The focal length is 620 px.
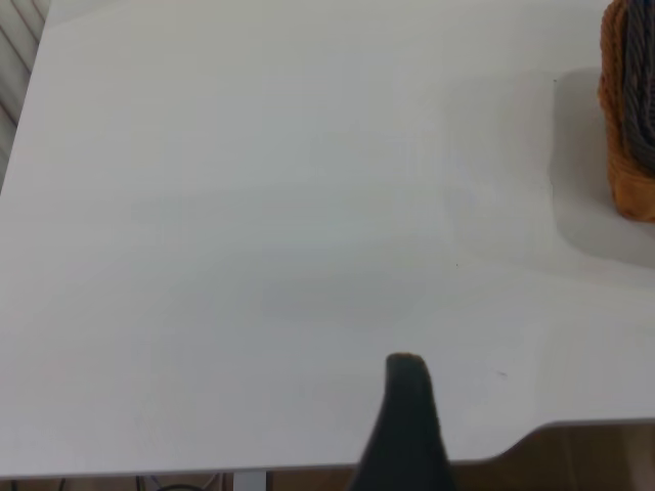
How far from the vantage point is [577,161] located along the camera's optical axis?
22.33 inches

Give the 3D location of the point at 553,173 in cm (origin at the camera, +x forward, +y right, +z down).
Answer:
(56.2, 19.5, -7.1)

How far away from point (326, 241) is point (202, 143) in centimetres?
15.7

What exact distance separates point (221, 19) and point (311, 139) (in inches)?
7.13

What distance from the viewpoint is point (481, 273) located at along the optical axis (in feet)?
1.706

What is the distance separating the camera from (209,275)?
1.724 feet

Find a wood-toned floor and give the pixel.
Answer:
(603,456)

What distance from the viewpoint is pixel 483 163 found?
22.42 inches

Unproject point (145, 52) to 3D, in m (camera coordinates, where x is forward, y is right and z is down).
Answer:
(0.639, -0.190, -0.203)

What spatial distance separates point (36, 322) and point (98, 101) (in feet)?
0.746

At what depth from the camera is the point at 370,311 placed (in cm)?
50.7

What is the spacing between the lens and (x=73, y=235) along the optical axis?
546mm

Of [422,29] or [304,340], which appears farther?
[422,29]

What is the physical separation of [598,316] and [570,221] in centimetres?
8.7

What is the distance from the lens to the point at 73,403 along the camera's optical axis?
48.0 cm

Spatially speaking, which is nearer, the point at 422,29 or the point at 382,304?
the point at 382,304

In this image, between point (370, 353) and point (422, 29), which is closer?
point (370, 353)

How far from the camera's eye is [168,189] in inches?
22.23
